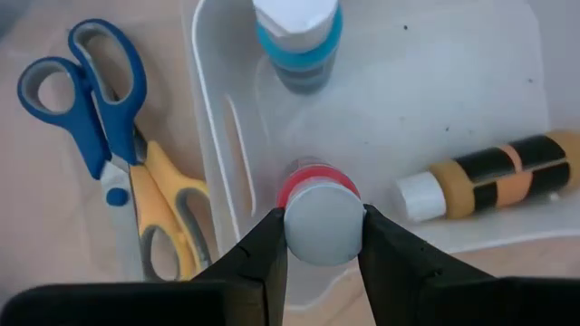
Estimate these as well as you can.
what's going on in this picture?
a black gripper is holding a small white-topped container with a red band over a white bin that has a couple of other bottles in it, with blue and yellow-orange scissors lying beside the bin.
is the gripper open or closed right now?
it's closed around something with a round white top.
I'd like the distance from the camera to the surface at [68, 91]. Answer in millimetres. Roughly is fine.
201
